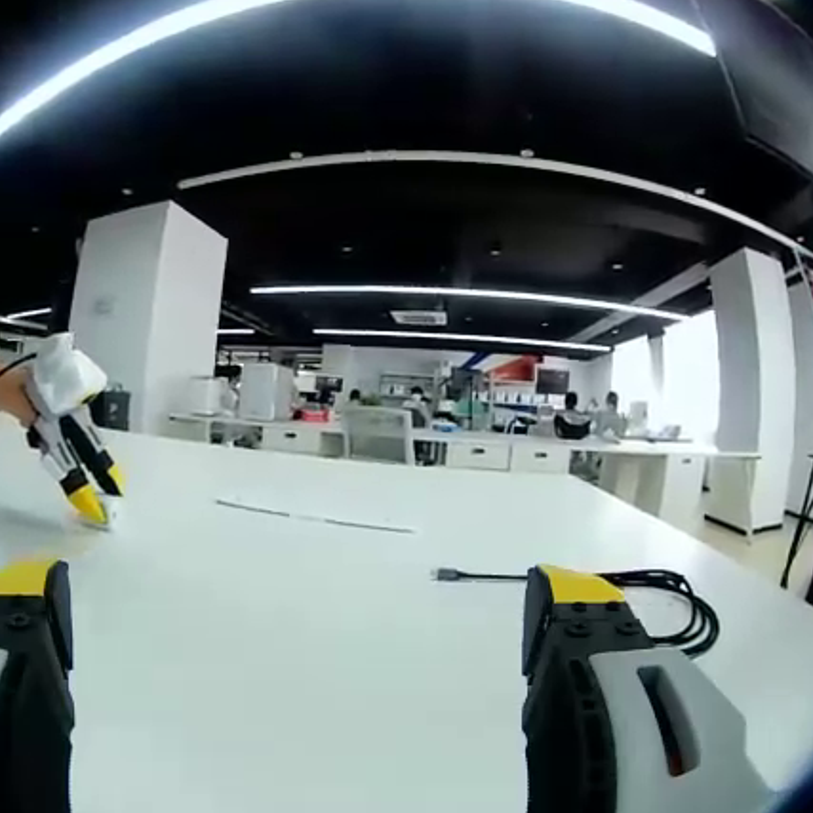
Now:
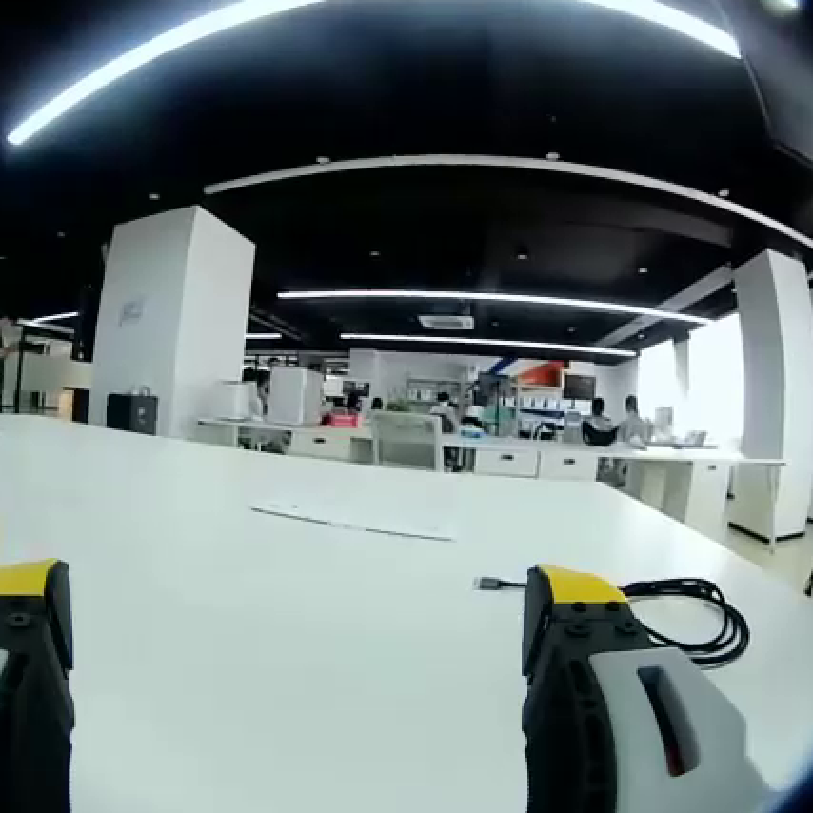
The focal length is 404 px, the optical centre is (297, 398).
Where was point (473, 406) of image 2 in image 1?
[445, 401]
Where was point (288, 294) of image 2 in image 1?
[260, 289]
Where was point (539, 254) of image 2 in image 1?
[513, 250]
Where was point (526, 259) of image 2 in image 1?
[499, 255]
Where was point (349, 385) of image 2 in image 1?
[322, 380]
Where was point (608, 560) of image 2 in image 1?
[582, 554]
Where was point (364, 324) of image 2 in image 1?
[337, 319]
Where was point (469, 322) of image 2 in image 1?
[442, 318]
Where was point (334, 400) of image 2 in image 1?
[306, 396]
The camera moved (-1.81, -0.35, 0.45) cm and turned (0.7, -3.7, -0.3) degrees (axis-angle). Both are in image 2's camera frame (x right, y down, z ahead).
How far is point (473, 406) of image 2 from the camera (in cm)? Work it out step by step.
Match in image 1: (445, 401)
Lens distortion: too large to triangulate
Depth by eye ~ 543.4 cm
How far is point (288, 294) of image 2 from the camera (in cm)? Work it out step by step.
Match in image 1: (260, 289)
Lens distortion: small
Corrected for the turn = (260, 289) rotated by (-0.7, 3.7, 0.3) degrees = (287, 295)
Disparity in x = 287 - 288 = -1 px, too small to triangulate
Depth by eye ~ 521.1 cm
